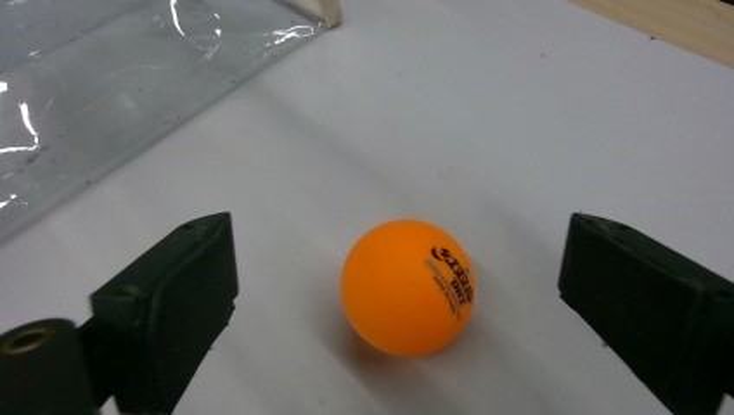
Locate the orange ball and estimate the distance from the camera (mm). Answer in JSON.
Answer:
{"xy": [407, 287], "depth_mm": 96}

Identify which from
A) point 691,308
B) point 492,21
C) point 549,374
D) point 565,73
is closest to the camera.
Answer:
point 691,308

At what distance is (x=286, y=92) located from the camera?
185mm

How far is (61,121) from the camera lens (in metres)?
0.181

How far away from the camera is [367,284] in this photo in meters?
0.102

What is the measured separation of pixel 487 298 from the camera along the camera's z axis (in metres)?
0.130

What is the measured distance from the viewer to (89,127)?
17.9cm

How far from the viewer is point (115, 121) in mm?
180

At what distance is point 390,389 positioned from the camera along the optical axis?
4.60 inches

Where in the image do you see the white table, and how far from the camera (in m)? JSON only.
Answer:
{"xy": [537, 130], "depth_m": 0.167}

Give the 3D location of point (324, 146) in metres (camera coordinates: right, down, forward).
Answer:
(-0.019, -0.027, 0.167)

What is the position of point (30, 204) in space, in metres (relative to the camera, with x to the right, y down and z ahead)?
(-0.141, -0.001, 0.157)

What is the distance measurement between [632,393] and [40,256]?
21.3 centimetres

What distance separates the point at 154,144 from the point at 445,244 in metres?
0.142

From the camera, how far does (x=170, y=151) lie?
0.169 metres

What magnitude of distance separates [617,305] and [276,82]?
0.170 m

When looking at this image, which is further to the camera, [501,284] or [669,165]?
[669,165]

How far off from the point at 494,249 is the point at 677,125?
4.23 inches

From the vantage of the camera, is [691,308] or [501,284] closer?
[691,308]
